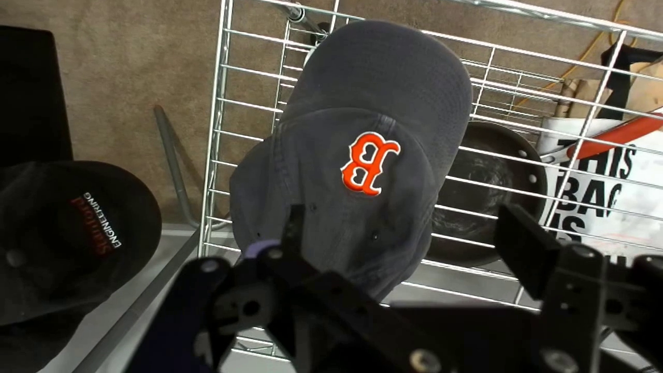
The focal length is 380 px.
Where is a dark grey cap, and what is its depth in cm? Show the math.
Pixel: (353, 159)
Edges: (280, 121), (443, 181)
Size in the image = sqrt((443 - 280)^2 + (181 - 121)^2) = 174 px
Physical size ≈ 15.0 cm
Depth = focal length * physical size / size in the image = 380 * 15.0 / 174 = 32.8 cm
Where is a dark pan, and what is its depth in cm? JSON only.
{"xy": [491, 170], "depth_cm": 67.7}
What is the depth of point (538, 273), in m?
0.132
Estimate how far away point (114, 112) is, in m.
1.335
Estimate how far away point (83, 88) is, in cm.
131.3
